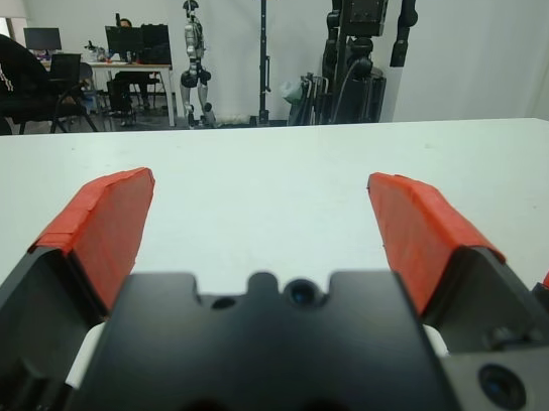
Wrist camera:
**Question:** depth of the spot at pixel (x=472, y=30)
1: 1.49 m
2: 0.95 m
3: 3.68 m
4: 2.34 m
**Answer:** 4

**Question:** How far is the spot at pixel (x=472, y=30) from the spot at pixel (x=337, y=64)?
1: 0.71 m
2: 1.51 m
**Answer:** 2

**Question:** Compute the depth of the spot at pixel (x=293, y=199) in camera coordinates.
1: 0.20 m
2: 0.35 m
**Answer:** 2

**Question:** Is the spot at pixel (x=154, y=42) farther from the camera than the spot at pixel (x=317, y=61), or is it the other way around?
1: the spot at pixel (x=154, y=42)
2: the spot at pixel (x=317, y=61)
**Answer:** 1

**Question:** Estimate, in the real 3D scene, the distance from the spot at pixel (x=315, y=94) to the spot at pixel (x=144, y=83).
1: 3.14 m
2: 1.13 m
3: 1.89 m
4: 0.68 m
**Answer:** 3

